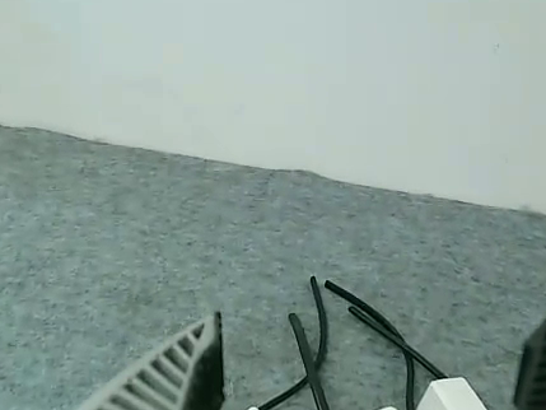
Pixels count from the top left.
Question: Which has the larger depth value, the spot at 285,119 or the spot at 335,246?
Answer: spot at 285,119

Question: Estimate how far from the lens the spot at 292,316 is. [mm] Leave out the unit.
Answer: 304

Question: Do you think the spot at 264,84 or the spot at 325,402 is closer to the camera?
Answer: spot at 325,402

